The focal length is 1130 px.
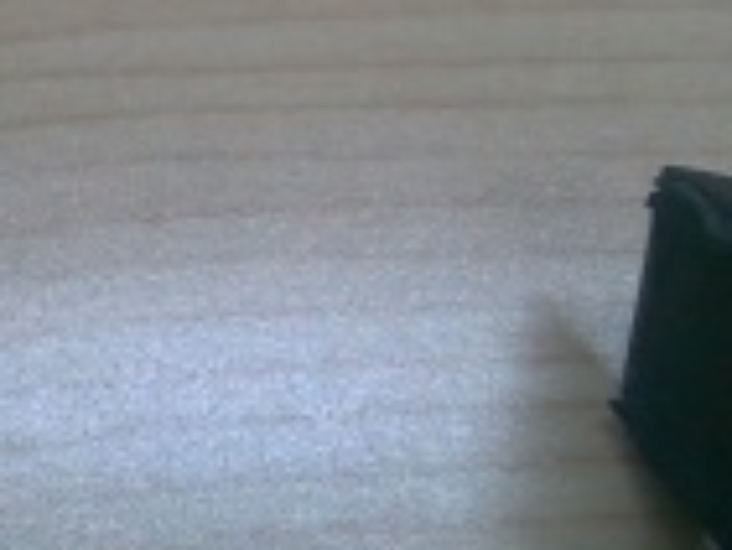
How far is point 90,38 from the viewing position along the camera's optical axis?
0.117 metres

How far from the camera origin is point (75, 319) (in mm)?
105

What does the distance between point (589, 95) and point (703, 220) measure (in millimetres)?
46

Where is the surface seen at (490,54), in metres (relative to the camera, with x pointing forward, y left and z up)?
(0.127, -0.013, 0.024)

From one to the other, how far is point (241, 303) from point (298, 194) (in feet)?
0.044

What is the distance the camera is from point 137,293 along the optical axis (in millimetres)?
108

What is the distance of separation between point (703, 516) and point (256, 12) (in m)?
0.067

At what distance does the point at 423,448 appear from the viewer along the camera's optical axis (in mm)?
109

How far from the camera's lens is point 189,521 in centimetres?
10.1

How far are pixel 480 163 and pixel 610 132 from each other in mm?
15

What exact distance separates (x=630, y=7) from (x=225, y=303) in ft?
0.192

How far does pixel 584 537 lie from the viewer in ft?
0.358

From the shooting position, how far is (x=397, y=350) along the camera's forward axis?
0.366 ft

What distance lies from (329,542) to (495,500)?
0.016 meters

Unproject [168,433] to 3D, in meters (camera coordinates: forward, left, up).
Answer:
(0.103, 0.018, -0.014)

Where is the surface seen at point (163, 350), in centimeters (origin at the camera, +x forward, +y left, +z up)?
(10.6, 1.9, -0.7)

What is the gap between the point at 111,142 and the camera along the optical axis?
11.3 centimetres

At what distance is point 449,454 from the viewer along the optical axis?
109 millimetres
